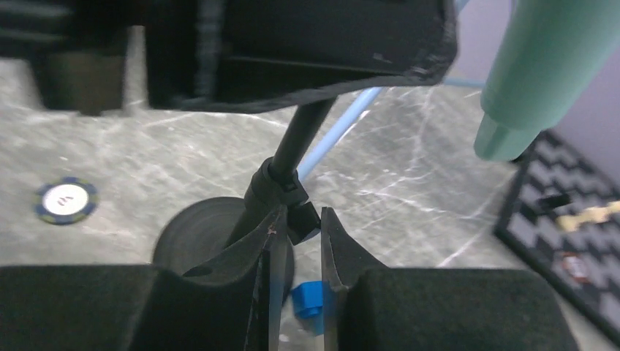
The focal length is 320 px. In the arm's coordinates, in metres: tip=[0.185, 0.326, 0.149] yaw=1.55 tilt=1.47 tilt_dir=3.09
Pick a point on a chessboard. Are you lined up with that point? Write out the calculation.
Chessboard: at (573, 257)
Spot straight below the gripper: (303, 213)
Error right in the picture ≈ 0.411 m
Error up in the picture ≈ 0.073 m, after correcting for the viewing angle (in raw pixels, the point is below the landing spot)
Picture right, in the arm's axes = (cos(yaw), sin(yaw)) = (cos(1.55), sin(1.55)) = (0.021, 1.000)
Picture up, in the arm's axes = (-sin(yaw), cos(yaw)) = (-1.000, 0.021)
Move = error right × picture right + error up × picture up = 0.411 × (0.021, 1.000) + 0.073 × (-1.000, 0.021) = (-0.064, 0.413) m
New position = tip + move = (0.185, 0.326) + (-0.064, 0.413) = (0.121, 0.739) m
Length of the move = √((-0.064)² + 0.413²) = 0.418 m
Lined up (within 0.02 m)? 0.418 ≥ 0.02, so no
